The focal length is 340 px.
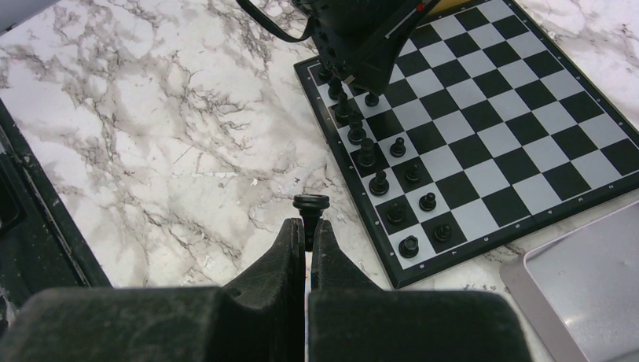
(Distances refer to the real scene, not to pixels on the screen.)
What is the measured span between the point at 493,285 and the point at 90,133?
1.592 feet

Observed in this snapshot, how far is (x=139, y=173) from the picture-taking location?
394 mm

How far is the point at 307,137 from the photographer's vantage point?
15.24 inches

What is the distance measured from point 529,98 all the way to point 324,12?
0.819 ft

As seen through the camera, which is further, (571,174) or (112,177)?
(112,177)

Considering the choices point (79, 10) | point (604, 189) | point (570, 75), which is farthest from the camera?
point (79, 10)

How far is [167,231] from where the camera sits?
36.0 cm

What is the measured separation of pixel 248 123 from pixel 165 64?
16.2 centimetres

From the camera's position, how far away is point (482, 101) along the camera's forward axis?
36.0 centimetres

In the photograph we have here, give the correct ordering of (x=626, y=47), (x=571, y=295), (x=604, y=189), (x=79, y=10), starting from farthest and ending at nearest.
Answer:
(x=79, y=10), (x=626, y=47), (x=604, y=189), (x=571, y=295)

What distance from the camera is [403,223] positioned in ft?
1.040

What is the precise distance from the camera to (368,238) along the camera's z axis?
33.2 cm

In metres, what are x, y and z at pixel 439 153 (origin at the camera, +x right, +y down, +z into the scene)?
(0.121, -0.028, 0.341)

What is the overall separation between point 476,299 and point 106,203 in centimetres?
43.4

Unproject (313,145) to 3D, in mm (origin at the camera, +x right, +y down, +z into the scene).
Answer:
(-7, -39, 382)

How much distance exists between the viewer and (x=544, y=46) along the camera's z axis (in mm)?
381

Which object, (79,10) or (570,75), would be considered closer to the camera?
(570,75)

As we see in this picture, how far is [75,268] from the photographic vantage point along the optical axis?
0.357 metres

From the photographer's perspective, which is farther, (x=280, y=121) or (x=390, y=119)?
(x=280, y=121)

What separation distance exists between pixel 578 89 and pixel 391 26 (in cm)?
24.4

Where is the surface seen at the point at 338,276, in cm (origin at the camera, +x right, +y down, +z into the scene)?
(0.5, 2.3, 8.3)

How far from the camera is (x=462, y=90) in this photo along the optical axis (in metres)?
0.369

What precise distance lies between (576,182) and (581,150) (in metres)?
0.036
